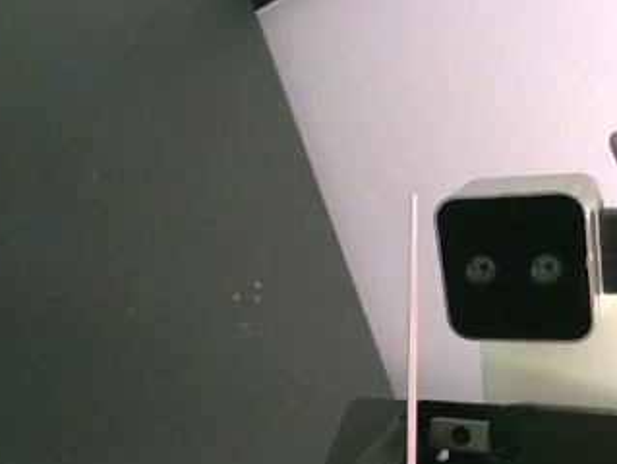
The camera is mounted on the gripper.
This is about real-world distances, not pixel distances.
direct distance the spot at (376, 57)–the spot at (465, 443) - 73.1 cm
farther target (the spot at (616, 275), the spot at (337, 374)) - the spot at (337, 374)
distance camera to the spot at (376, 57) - 88.7 cm
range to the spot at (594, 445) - 17.8 cm
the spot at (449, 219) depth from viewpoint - 20.1 cm
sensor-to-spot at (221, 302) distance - 51.0 cm
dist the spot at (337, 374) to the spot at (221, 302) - 16.3 cm
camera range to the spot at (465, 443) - 20.3 cm
